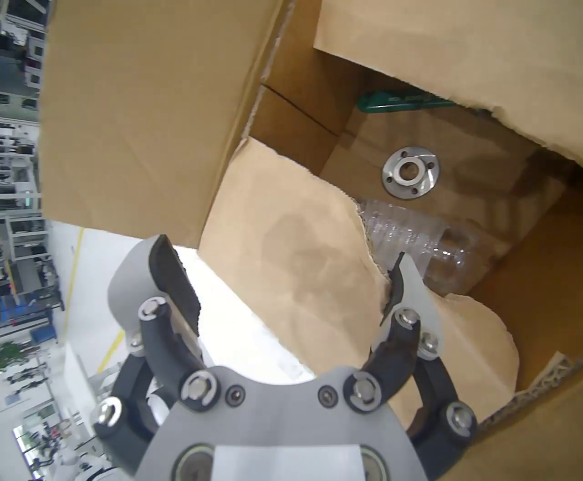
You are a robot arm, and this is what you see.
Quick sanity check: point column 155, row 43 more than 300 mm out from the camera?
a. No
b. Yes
a
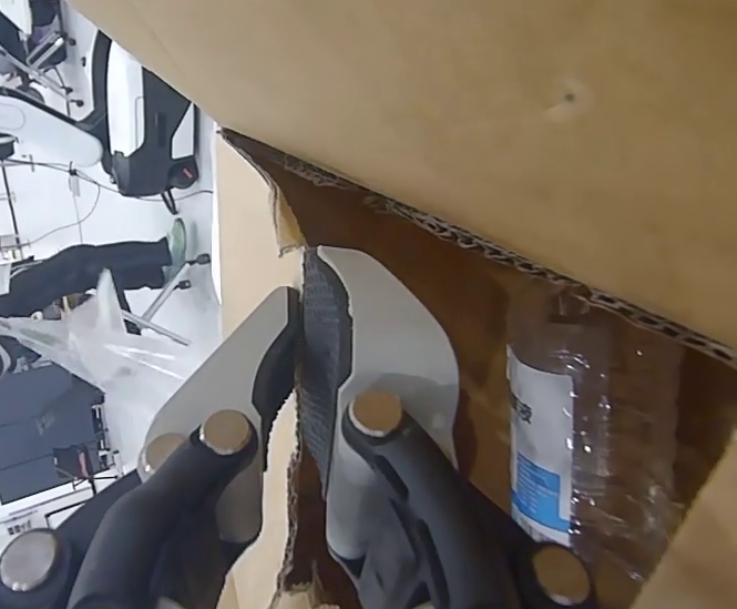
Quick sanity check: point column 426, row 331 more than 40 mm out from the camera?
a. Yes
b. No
a
